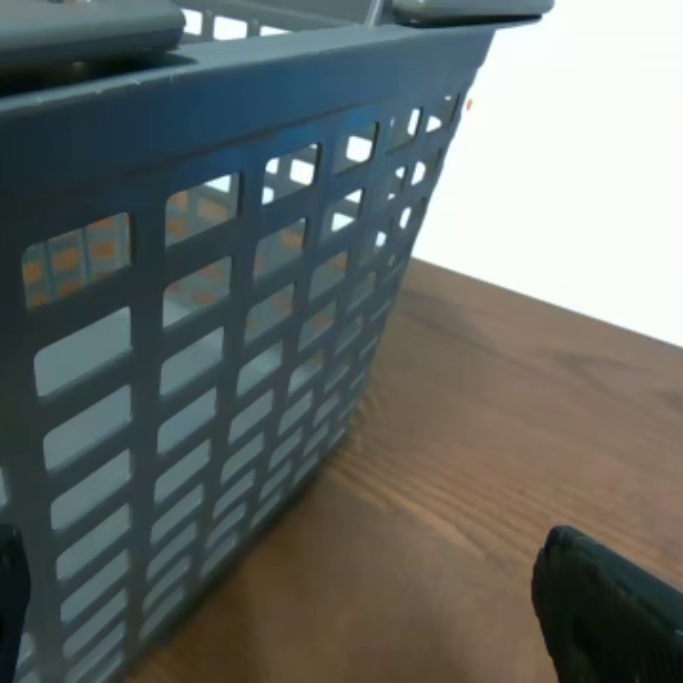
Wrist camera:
Prompt: how far ahead of the gripper tips is the grey basket located at (139, 361) along its axis
(A) 37 mm
(B) 99 mm
(C) 22 mm
(D) 61 mm
Response: (D)

Prompt: To point the jaws dead-on at the grey basket located at (139, 361), how much should they move horizontally and vertically in the gripper's frame?
(A) 33 mm left, 3 mm up
(B) 33 mm right, 3 mm up
Response: (A)

